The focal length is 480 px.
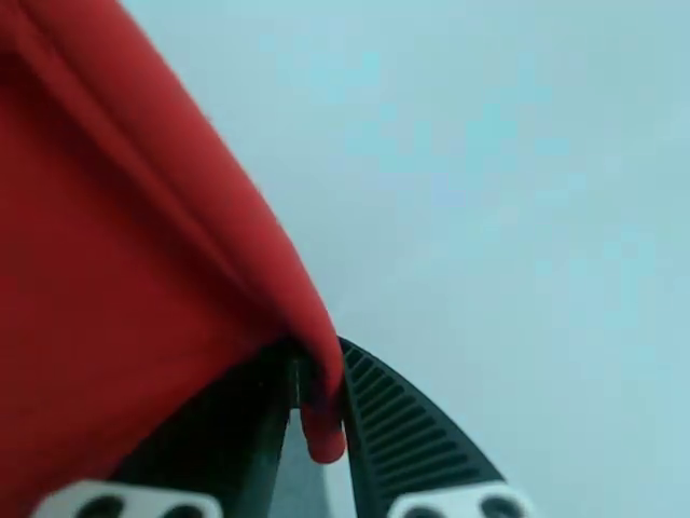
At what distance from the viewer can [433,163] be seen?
0.608 m

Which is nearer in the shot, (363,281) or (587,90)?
(587,90)

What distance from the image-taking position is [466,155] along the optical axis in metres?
0.600

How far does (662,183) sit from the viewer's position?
0.580m

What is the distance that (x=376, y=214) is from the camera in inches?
25.29

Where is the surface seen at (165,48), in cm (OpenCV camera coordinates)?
(-20.2, -22.3, 51.4)

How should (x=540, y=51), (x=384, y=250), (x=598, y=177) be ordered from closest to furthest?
(x=540, y=51) → (x=598, y=177) → (x=384, y=250)

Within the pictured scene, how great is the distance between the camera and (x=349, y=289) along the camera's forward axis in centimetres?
69.5

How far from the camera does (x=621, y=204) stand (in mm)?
595

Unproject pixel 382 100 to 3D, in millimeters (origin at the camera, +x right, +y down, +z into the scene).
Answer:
(29, -183, 563)

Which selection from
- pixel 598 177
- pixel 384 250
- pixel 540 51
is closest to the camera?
pixel 540 51

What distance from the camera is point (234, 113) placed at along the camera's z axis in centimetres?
56.6

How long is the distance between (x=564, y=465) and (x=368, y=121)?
44.9 centimetres

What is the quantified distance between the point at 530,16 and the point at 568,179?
0.639 feet

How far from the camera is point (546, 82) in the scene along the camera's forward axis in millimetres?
538

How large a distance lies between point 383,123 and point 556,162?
0.214m

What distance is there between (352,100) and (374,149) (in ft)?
0.220

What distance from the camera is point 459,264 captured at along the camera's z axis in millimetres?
643

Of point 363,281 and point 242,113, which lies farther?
point 363,281

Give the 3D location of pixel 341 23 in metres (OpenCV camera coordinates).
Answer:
(-0.017, -0.247, 0.511)

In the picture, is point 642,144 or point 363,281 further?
point 363,281

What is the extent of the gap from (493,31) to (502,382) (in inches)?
15.46

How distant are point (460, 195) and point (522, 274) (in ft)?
0.410
